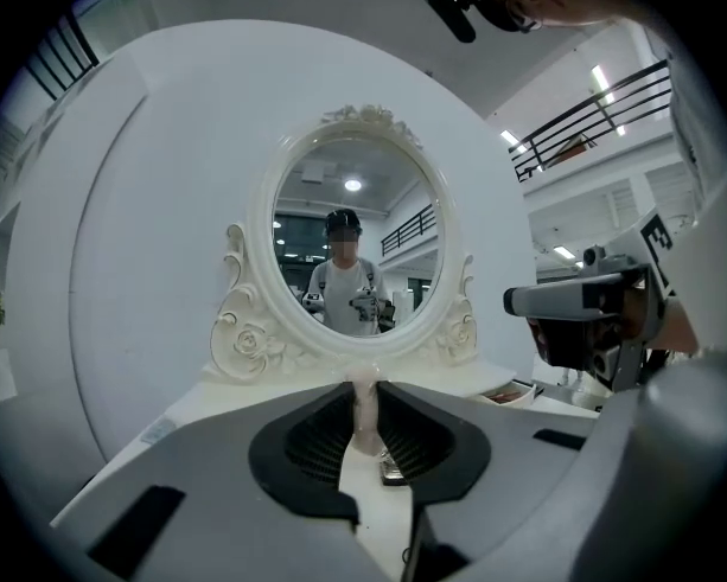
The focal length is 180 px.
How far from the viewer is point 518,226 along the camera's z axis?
67.4cm

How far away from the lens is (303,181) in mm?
396

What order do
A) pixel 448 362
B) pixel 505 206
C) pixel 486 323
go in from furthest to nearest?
pixel 505 206 → pixel 486 323 → pixel 448 362

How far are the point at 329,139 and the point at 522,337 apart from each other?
104.8 cm

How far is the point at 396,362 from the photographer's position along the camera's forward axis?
1.286 feet

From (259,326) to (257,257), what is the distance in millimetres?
132

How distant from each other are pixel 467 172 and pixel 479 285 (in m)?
0.450

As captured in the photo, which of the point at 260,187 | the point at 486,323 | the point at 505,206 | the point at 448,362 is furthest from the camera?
the point at 505,206

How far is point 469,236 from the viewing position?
546mm

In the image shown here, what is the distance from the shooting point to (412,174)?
0.485m

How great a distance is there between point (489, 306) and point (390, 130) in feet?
2.167

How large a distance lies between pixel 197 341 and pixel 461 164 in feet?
3.269

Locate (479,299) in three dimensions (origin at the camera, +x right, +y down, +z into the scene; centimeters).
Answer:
(39.6, 2.8, 54.9)

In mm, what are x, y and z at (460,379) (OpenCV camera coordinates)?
(232, 211, 369)

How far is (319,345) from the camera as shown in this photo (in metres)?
0.338

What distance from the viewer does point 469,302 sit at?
47.3cm

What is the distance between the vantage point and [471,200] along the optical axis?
565 millimetres

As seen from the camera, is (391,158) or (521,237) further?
(521,237)

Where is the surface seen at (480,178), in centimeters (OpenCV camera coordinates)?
(49.2, -47.4, 60.1)

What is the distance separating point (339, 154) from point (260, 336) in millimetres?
502

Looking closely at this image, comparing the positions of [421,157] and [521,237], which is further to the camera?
[521,237]

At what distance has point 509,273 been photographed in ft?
2.023

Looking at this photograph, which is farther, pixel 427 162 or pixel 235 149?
pixel 427 162
